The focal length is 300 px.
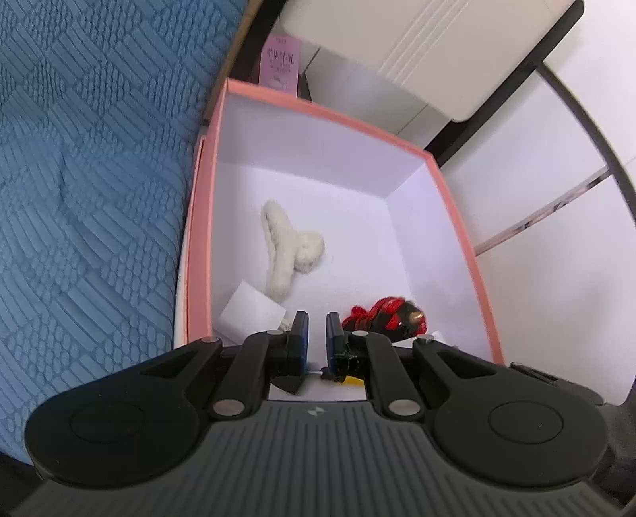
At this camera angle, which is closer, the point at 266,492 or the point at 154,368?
the point at 266,492

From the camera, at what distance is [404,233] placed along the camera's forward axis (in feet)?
1.39

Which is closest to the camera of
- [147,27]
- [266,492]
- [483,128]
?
[266,492]

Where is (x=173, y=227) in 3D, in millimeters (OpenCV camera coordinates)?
(-154, -24, 283)

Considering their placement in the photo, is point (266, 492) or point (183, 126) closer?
point (266, 492)

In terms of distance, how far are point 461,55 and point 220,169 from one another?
323 mm

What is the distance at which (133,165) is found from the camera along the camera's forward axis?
0.921ft

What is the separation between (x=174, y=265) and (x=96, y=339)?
11.0 centimetres

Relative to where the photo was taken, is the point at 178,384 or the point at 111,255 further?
the point at 111,255

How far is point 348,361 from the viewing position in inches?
3.86

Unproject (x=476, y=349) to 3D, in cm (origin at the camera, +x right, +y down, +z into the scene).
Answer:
(18.2, 11.6, 30.1)

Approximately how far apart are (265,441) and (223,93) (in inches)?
11.13

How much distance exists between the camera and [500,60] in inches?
10.62

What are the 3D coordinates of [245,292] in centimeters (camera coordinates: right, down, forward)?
(-6.9, 3.9, 26.4)

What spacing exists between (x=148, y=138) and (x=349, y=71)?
2.324ft

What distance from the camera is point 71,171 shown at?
236 millimetres

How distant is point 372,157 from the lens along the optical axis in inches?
14.86

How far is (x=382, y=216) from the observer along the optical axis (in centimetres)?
44.0

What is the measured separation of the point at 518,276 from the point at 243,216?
0.37 meters

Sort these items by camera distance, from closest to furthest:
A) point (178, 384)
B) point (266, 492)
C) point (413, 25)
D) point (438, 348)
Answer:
point (266, 492), point (178, 384), point (438, 348), point (413, 25)

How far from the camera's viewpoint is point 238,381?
70mm

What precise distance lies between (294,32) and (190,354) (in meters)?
0.29

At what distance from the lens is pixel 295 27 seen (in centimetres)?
23.2
